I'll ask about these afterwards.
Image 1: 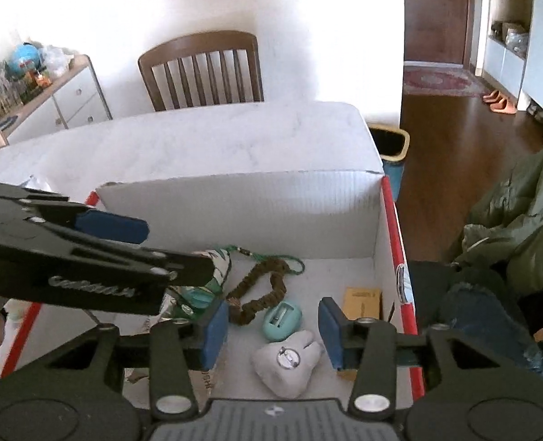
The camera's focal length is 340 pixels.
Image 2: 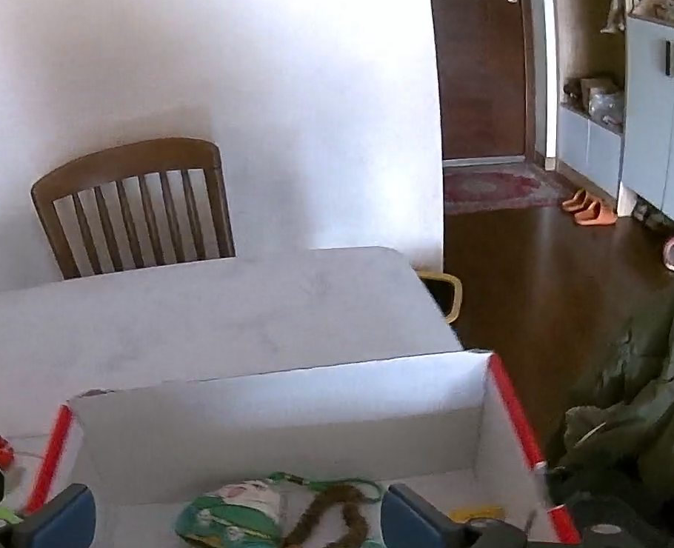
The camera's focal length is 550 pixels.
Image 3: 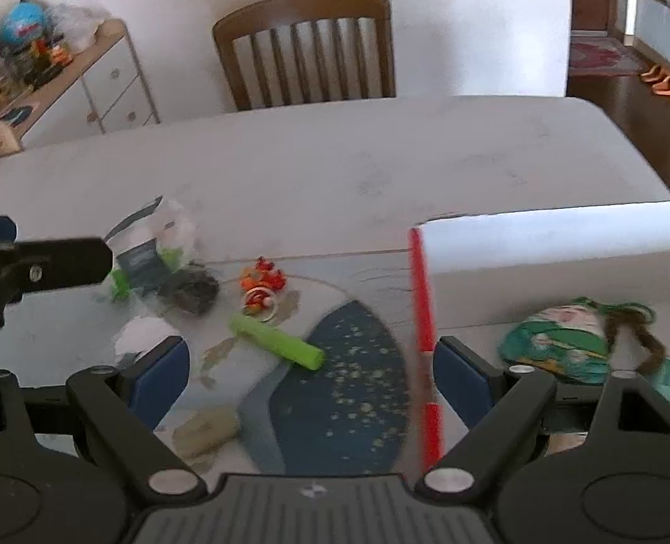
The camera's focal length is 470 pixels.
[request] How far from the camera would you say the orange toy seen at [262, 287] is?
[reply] About 39.8 cm
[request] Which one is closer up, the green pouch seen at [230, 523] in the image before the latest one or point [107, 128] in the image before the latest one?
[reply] The green pouch seen at [230, 523] in the image before the latest one
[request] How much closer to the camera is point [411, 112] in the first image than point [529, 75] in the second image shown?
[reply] 90.7 cm
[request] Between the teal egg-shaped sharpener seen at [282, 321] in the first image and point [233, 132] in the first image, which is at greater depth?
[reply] Point [233, 132] in the first image
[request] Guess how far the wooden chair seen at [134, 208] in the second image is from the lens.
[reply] About 126.7 cm
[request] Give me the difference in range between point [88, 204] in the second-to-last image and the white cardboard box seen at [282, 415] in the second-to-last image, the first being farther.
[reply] About 87.9 cm
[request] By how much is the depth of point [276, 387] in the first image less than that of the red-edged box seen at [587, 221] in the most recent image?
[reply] 4.4 cm
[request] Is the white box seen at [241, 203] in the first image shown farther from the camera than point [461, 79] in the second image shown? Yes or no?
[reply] No
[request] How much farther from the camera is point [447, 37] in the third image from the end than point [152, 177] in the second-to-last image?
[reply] 110.0 cm
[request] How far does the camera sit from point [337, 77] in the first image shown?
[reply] About 123.3 cm
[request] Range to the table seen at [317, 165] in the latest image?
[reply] About 53.2 cm
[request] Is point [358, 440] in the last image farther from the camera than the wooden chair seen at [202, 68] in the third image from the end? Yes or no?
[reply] No
